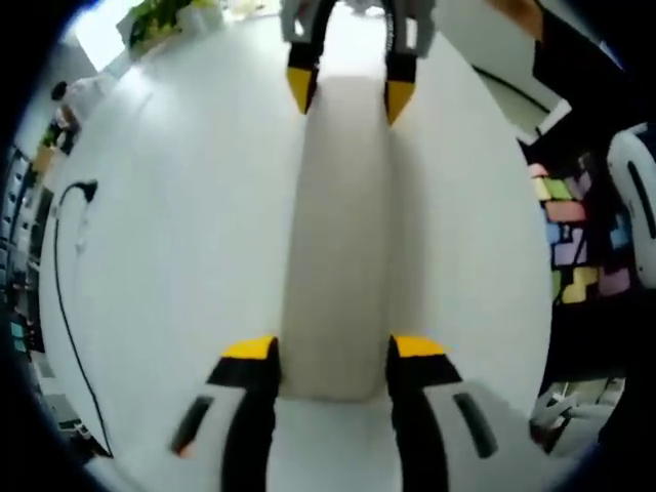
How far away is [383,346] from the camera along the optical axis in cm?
9.4

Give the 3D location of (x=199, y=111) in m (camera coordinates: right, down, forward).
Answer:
(-0.155, -0.152, 0.176)

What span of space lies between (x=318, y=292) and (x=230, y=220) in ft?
0.289

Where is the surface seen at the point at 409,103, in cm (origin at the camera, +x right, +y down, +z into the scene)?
(7.5, -14.0, 17.2)

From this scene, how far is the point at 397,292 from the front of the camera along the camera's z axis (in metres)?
0.128

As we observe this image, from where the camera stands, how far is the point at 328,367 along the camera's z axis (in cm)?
9.0

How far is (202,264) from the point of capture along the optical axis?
13.3 cm

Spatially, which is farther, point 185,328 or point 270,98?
point 270,98

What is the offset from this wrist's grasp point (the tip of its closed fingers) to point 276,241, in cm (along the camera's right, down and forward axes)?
(-3.5, -5.1, 1.2)

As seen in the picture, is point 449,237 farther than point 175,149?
No

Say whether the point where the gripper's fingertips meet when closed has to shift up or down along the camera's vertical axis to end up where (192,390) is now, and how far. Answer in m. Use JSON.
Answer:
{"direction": "down", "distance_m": 0.063}

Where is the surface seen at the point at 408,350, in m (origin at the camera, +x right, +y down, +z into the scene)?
(0.033, 0.048, 0.084)

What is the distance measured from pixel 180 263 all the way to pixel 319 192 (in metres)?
0.119

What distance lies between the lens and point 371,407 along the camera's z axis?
0.357ft

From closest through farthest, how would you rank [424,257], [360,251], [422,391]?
[422,391], [360,251], [424,257]

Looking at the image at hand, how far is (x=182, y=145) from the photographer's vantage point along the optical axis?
0.163 m

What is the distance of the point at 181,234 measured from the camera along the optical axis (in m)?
0.139

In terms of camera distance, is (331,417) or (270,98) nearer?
(331,417)

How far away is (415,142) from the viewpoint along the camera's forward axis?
0.517 ft

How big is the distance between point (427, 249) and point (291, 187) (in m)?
0.104

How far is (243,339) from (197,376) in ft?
0.186

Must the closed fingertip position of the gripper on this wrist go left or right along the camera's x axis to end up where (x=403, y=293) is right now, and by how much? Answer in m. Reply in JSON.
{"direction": "right", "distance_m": 0.046}

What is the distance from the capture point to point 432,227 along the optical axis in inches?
5.47

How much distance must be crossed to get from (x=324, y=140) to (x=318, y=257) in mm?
72

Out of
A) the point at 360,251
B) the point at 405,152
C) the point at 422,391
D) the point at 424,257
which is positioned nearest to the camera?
the point at 422,391

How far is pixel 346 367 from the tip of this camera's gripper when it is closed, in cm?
3.7

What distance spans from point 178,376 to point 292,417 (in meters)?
0.095
